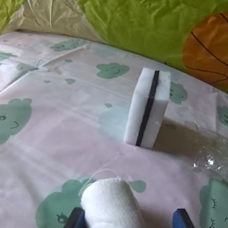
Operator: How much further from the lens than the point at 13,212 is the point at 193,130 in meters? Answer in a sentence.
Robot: The distance from the camera to the point at 193,130 exceeds that to the point at 13,212 by 0.107 m.
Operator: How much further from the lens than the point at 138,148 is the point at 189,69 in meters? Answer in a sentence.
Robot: The distance from the camera to the point at 189,69 exceeds that to the point at 138,148 by 0.147 m.
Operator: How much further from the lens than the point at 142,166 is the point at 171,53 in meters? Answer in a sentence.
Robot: The distance from the camera to the point at 171,53 exceeds that to the point at 142,166 by 0.158 m.
